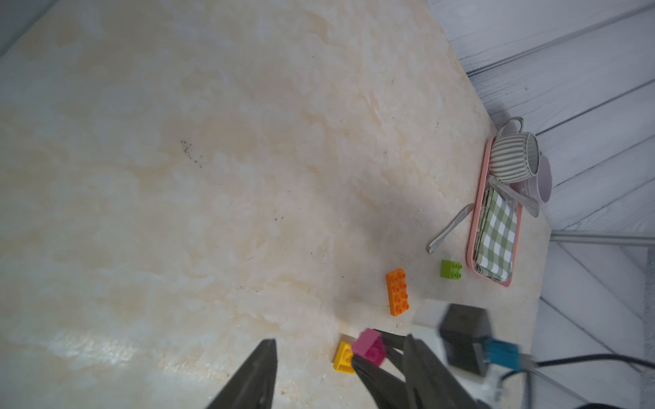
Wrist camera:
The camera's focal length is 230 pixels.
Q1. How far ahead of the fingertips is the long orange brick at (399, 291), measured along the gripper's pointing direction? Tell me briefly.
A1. Still 20.5 centimeters.

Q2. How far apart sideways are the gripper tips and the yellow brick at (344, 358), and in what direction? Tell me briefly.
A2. For the yellow brick at (344, 358): 1.1 centimeters to the right.

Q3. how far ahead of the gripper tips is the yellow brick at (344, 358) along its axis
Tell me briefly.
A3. 12.7 centimeters or so.

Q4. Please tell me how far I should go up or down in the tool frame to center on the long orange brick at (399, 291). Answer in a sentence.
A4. The TCP, moving up or down in gripper coordinates to center on the long orange brick at (399, 291), needs to go 16.8 centimeters down.

